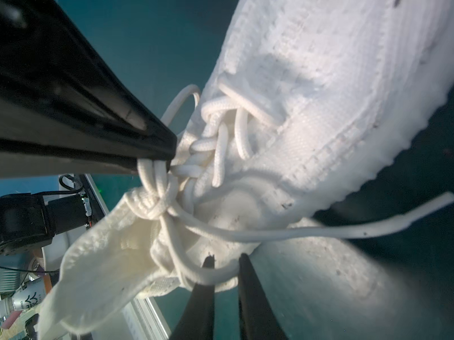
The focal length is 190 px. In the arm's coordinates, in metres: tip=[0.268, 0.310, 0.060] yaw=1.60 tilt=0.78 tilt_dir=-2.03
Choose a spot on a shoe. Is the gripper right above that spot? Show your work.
Shoe: at (333, 77)
Spot straight below the gripper: (266, 227)
Offset right in the picture ~ 0.040 m
Offset up in the picture ~ 0.080 m
Picture right, in the arm's axes = (cos(yaw), sin(yaw)) = (cos(1.60), sin(1.60)) = (-0.029, 1.000)
Picture up, in the arm's axes = (-sin(yaw), cos(yaw)) = (-1.000, -0.029)
Move = offset right * picture right + offset up * picture up = 0.040 * (-0.029, 1.000) + 0.080 * (-1.000, -0.029) = (-0.081, 0.038) m
New position = tip + move = (0.268, 0.310) + (-0.081, 0.038) = (0.187, 0.348) m
Length of the move = sqrt((-0.081)**2 + 0.038**2) = 0.089 m
Lined up (within 0.02 m)? 0.089 >= 0.02, so no
